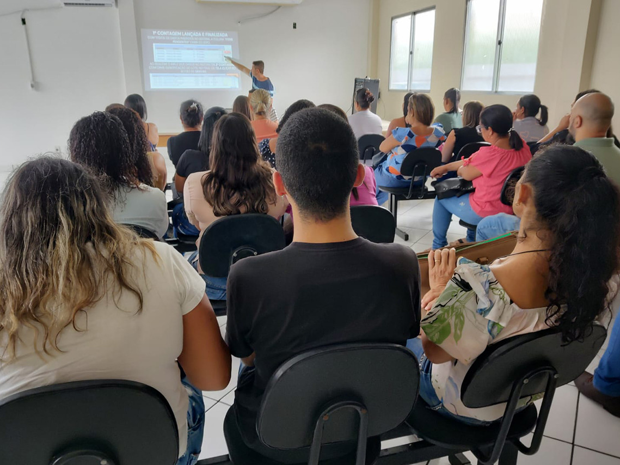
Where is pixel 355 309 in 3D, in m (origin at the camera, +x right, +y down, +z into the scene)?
(0.09, 0.16, 0.92)

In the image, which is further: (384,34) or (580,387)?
(384,34)

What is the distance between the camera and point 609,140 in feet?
8.14

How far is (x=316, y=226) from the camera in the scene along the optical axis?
98 centimetres

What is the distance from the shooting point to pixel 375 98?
26.5 ft

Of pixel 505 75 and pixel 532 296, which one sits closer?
pixel 532 296

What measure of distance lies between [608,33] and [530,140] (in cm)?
166

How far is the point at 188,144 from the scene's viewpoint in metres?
3.57

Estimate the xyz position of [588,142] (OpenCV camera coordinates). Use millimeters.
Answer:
(1515, -487, 2473)

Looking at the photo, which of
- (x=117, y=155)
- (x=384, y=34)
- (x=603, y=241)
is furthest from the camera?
(x=384, y=34)

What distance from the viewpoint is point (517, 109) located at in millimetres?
4537

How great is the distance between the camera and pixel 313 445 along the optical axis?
90 centimetres

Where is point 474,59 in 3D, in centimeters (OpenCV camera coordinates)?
(243, -256, 666)

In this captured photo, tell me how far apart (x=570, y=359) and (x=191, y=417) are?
0.93m

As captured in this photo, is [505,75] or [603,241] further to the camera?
[505,75]

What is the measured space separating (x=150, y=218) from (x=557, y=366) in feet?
5.09

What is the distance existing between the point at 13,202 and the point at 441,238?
304 cm

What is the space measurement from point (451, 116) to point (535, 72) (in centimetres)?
150

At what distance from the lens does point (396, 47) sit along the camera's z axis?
8335mm

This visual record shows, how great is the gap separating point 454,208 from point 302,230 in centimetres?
234

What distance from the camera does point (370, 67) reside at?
8.77m

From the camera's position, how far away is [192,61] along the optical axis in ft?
25.4

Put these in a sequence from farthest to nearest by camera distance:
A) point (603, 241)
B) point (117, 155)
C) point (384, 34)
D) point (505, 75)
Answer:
point (384, 34)
point (505, 75)
point (117, 155)
point (603, 241)
